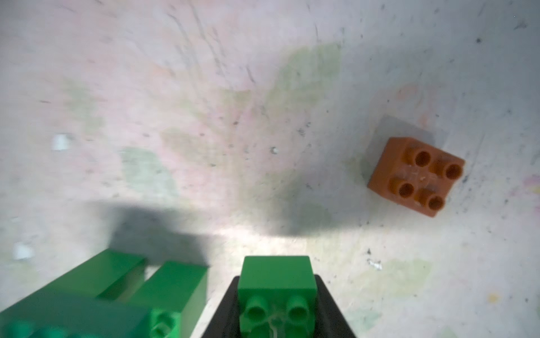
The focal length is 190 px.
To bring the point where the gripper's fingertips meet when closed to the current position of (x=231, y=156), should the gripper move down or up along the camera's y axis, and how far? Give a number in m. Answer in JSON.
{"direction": "up", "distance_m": 0.061}

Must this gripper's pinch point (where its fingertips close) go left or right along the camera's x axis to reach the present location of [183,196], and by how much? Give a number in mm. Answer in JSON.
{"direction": "left", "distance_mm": 61}

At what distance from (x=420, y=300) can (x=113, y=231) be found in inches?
8.77

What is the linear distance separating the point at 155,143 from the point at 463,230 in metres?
0.203

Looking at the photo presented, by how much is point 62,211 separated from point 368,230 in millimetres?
218

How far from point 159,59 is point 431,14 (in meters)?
0.153

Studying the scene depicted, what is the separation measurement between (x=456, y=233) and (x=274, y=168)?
120 millimetres

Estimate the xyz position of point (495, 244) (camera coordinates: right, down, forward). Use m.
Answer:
(0.140, 0.041, 0.119)

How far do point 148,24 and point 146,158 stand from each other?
7.5cm

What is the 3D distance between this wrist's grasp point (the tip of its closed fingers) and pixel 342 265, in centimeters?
5.9

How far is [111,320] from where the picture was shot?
9.1 centimetres

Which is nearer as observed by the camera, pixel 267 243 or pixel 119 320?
pixel 119 320

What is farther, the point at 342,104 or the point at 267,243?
the point at 267,243

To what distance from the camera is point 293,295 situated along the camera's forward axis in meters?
0.072

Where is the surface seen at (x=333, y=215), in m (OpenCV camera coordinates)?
(0.040, 0.025, 0.124)

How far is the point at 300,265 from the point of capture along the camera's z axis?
0.084 meters

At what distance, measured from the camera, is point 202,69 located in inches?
4.49

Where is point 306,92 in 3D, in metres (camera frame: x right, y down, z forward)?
(0.020, -0.045, 0.111)

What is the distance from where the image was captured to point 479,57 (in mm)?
101

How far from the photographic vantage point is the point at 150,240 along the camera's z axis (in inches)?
5.45

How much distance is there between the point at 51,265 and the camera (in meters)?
0.150

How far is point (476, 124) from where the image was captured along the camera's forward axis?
10.7 centimetres

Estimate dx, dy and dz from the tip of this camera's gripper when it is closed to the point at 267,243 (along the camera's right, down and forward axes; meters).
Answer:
(-0.004, -0.006, 0.036)

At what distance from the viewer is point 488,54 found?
0.330ft

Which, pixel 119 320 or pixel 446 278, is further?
pixel 446 278
